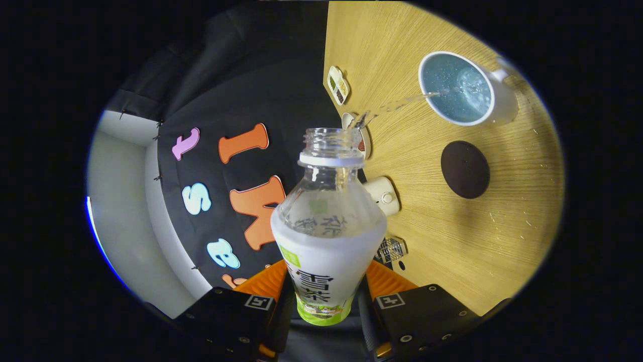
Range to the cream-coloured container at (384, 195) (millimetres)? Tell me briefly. About 414 mm.
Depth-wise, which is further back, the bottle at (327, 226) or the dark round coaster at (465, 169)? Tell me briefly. I'd go with the dark round coaster.
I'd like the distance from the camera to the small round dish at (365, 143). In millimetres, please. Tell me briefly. Its depth is about 496 mm.
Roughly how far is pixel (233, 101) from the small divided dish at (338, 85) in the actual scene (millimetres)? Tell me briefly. Close to 696 mm.
